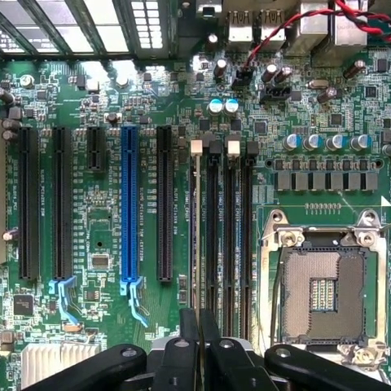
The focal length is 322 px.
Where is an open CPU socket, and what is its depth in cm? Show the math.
Position in the image: (319, 297)
Endpoints: (260, 289), (386, 289)
Span in the image = 386 - 260 = 126 px
Actual span: about 7.7 cm
Distance from the camera = focal length * actual span / span in the image = 322 * 7.7 / 126 = 19.7 cm
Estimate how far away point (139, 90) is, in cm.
19.5
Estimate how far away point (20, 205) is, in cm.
19.0
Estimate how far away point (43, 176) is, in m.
0.195
